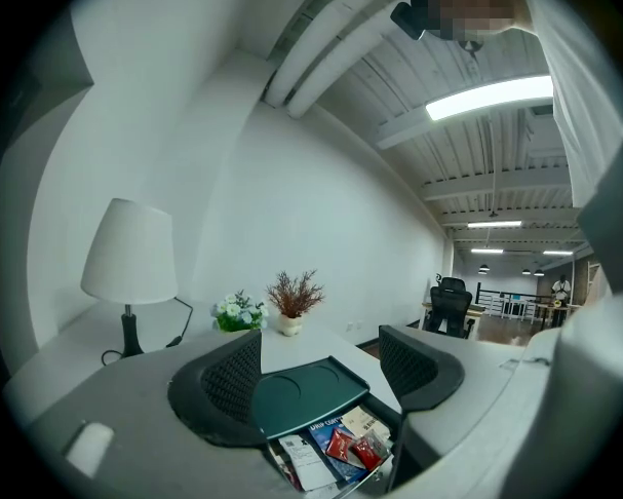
[request] Find the distance between the point at 424,351 and the camera. Roughly is fine. Reply in plain English.
[reply] It's about 61 millimetres away.
[request] Distance from camera to the point at 258,240: does it exceed 700 millimetres? (Y/N)
[reply] Y
[request] Find the distance between the point at 414,242 and the camera. Roughly is fine. Reply in plain English.
[reply] I'd say 2480 millimetres.
